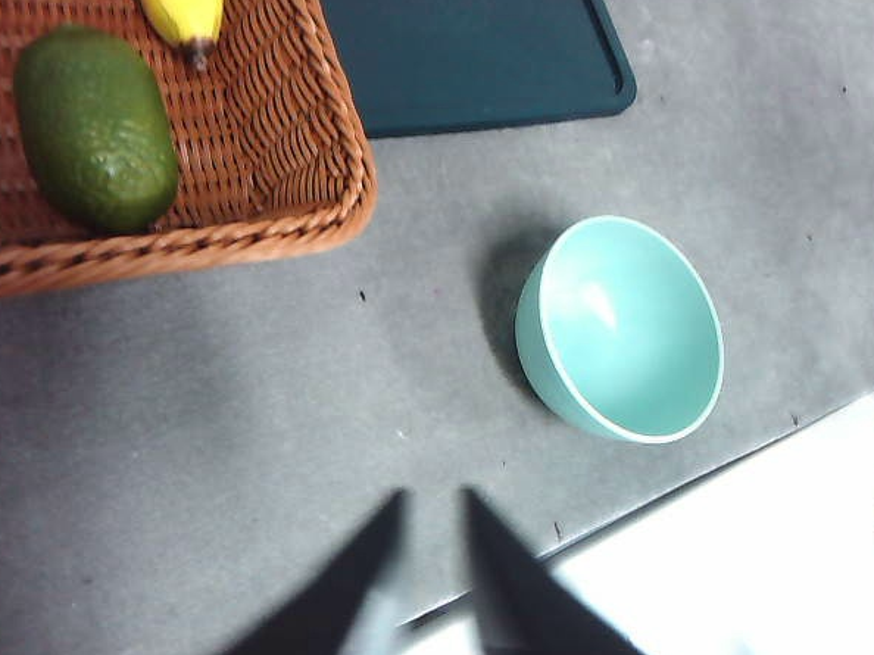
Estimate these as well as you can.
1. Which side of the gripper, from the camera's view, would a correct description put the avocado on, right or left?
Left.
2. Which answer, left or right, is the mistaken side of the gripper where the avocado sits in the camera view?
Right.
